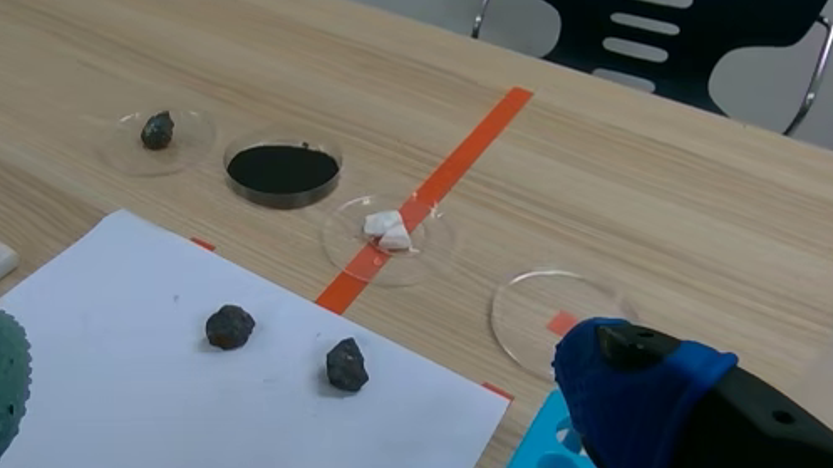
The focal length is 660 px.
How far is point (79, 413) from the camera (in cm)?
35.7
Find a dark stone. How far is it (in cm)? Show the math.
Location: (347, 373)
Opposite edges: (338, 342), (352, 391)
Apparent span = sqrt((352 - 338)^2 + (391 - 342)^2) = 51 px
True span ≈ 2.8 cm
Depth = focal length * true span / apparent span = 660 * 2.8 / 51 = 36.2 cm
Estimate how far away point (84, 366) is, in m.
0.377
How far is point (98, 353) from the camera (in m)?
0.384
